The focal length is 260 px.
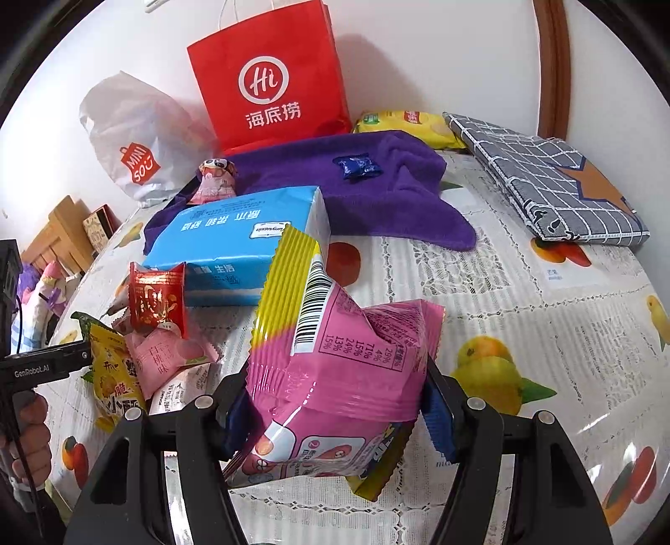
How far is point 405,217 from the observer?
0.21 metres

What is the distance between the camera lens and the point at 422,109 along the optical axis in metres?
0.41

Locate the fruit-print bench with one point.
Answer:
[544, 302]

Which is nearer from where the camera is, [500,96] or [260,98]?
[260,98]

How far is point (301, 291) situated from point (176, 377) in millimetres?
128

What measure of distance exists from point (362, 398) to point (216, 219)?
0.580 feet

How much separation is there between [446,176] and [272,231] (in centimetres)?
24.2

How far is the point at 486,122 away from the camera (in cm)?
38.2

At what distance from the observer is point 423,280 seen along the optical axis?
0.623 ft

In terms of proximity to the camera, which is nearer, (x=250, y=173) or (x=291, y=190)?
(x=291, y=190)

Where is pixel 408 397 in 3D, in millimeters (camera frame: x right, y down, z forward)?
(23, 38, 80)

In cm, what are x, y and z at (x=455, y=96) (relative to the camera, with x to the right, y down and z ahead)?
(23.0, -37.7, 37.5)

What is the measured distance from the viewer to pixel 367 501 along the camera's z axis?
9.7 cm

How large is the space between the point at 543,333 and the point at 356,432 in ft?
0.51

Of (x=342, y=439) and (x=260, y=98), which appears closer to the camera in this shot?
(x=342, y=439)

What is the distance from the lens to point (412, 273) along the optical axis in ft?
0.65

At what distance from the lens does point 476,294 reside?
173mm

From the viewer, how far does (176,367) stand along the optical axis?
0.14 meters
